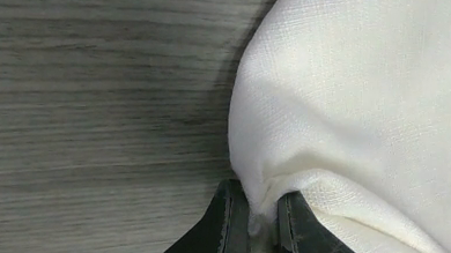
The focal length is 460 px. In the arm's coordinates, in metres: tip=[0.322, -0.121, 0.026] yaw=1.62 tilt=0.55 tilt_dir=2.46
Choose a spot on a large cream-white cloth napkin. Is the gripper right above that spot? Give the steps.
Large cream-white cloth napkin: at (438, 83)
Where the gripper would land: (251, 176)
Error right in the picture ≈ 0.080 m
Error up in the picture ≈ 0.021 m
Picture right, in the arm's axes = (cos(yaw), sin(yaw)) = (cos(1.62), sin(1.62)) = (-0.049, 0.999)
Picture up, in the arm's axes = (-sin(yaw), cos(yaw)) = (-0.999, -0.049)
Move = error right × picture right + error up × picture up = 0.080 × (-0.049, 0.999) + 0.021 × (-0.999, -0.049) = (-0.025, 0.079) m
New position = tip + move = (0.322, -0.121) + (-0.025, 0.079) = (0.297, -0.042) m
Distance to move = √((-0.025)² + 0.079²) = 0.083 m
Lined up (within 0.02 m)? 0.083 ≥ 0.02, so no
